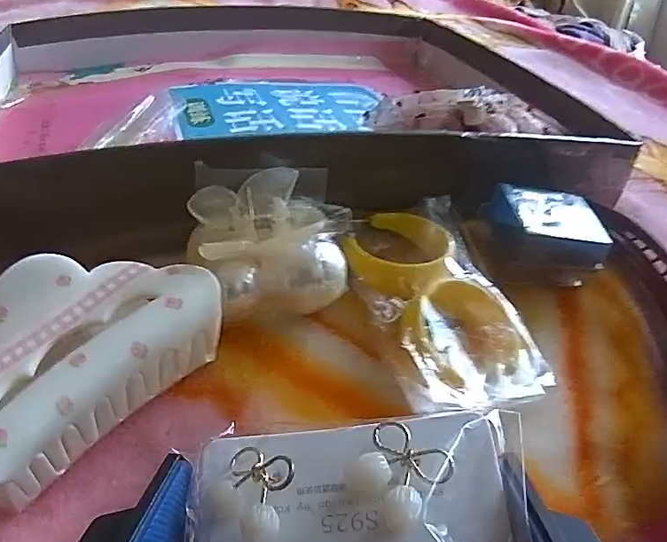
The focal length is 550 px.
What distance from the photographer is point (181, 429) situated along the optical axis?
12.6cm

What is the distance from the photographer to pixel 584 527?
8.2 cm

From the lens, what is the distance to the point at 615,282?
206mm

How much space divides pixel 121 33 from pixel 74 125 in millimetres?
116

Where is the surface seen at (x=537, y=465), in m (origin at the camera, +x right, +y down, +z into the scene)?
(0.056, 0.052, 0.135)

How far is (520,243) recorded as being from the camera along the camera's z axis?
7.21 inches

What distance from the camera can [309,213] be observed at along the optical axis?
15.8 centimetres

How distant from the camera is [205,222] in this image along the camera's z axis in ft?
0.497

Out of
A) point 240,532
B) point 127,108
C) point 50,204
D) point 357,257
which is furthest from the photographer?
point 127,108

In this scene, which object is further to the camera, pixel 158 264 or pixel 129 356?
pixel 158 264

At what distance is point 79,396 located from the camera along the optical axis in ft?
0.345

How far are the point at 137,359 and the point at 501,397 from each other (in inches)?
3.67

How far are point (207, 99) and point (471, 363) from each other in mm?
200

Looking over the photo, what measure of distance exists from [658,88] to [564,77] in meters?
0.131

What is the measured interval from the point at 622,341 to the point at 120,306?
168mm

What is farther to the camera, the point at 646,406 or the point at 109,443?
the point at 646,406

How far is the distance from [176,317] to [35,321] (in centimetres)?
3.5

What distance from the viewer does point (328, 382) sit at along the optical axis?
144 mm

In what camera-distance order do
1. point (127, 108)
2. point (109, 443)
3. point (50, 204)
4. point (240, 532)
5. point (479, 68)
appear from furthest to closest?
point (479, 68) > point (127, 108) > point (50, 204) > point (109, 443) > point (240, 532)

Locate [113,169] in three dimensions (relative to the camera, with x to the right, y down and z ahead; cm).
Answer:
(-6.2, -3.0, 14.6)

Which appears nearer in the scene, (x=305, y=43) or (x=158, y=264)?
(x=158, y=264)

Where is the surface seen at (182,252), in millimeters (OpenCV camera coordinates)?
(-49, -7, 172)

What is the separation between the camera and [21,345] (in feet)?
0.365
